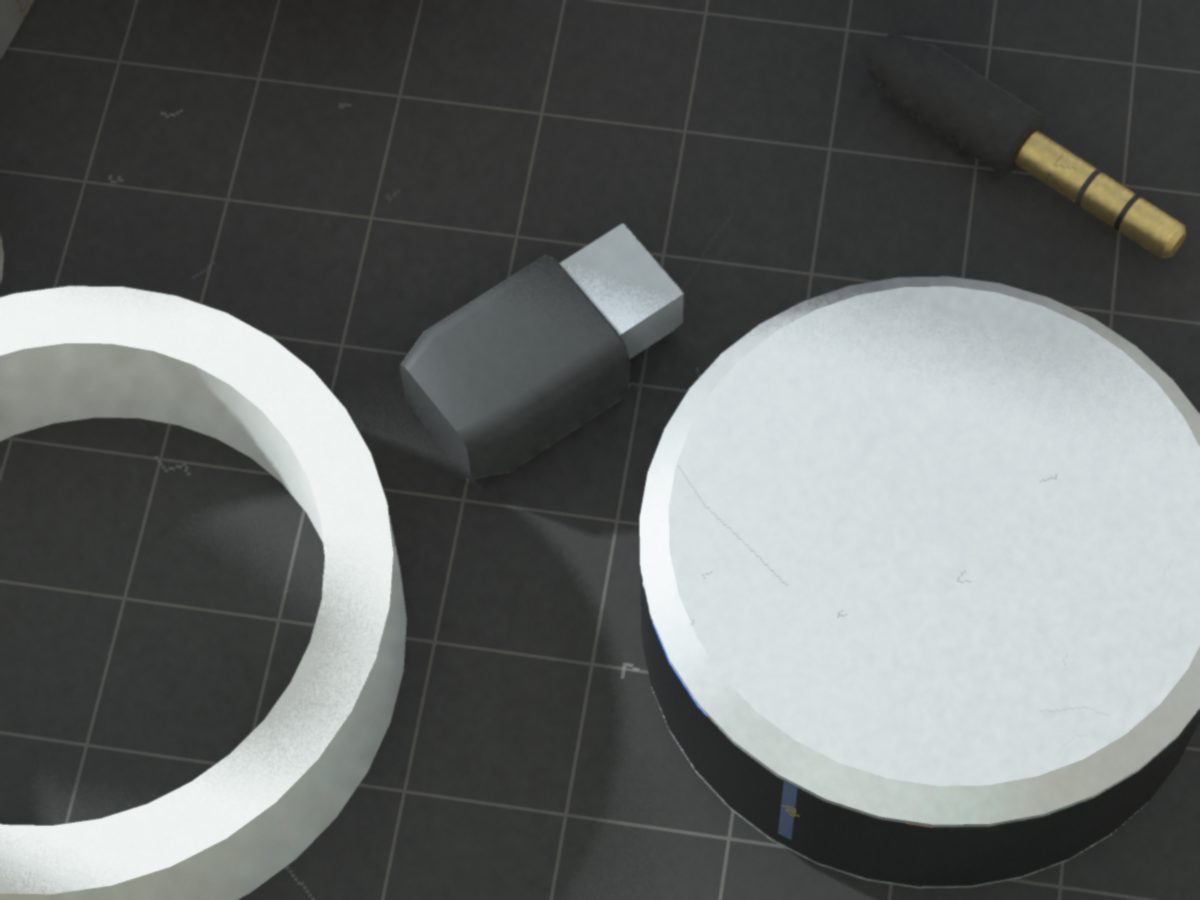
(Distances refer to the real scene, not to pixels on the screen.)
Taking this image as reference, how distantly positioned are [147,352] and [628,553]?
0.258 feet

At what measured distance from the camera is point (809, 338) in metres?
0.404

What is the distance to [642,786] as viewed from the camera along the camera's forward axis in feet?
1.348

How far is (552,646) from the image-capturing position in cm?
42.1

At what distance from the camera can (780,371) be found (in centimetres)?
40.2

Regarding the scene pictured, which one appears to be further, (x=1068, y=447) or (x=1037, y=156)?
(x=1037, y=156)

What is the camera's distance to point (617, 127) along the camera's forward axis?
46.3 cm

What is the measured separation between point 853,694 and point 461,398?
81 mm

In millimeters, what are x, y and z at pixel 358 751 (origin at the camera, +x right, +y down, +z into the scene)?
(-35, 43, 404)

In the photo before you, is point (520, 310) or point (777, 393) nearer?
point (777, 393)

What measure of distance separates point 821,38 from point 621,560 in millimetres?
102

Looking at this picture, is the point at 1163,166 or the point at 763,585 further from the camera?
the point at 1163,166

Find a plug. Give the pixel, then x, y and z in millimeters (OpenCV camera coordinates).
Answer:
(539, 353), at (-9, -15, 424)

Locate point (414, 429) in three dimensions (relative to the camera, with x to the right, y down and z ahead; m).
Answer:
(-0.029, -0.003, 0.439)

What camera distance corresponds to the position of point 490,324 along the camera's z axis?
1.400 ft

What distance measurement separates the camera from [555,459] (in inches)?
17.15

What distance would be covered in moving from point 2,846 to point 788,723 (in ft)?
0.356

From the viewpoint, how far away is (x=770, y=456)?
396 mm
